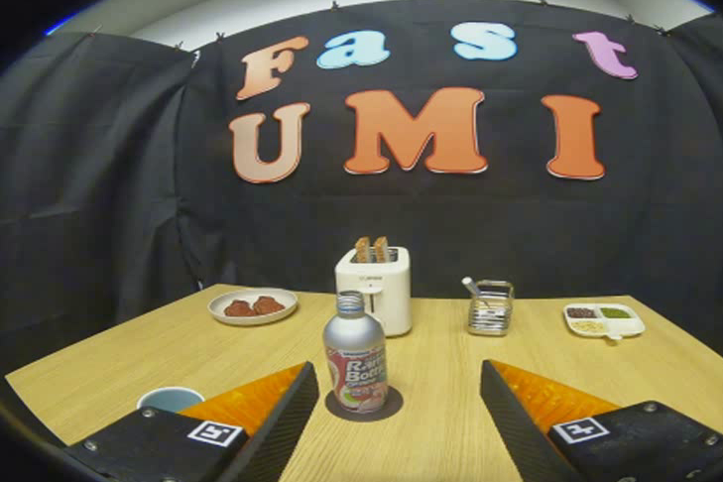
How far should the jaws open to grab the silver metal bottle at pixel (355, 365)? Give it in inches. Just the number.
2.6
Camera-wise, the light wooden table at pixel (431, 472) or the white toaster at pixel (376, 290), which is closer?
light wooden table
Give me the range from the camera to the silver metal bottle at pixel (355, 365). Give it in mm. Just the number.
330
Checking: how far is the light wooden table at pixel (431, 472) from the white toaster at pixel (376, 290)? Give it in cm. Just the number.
38.8
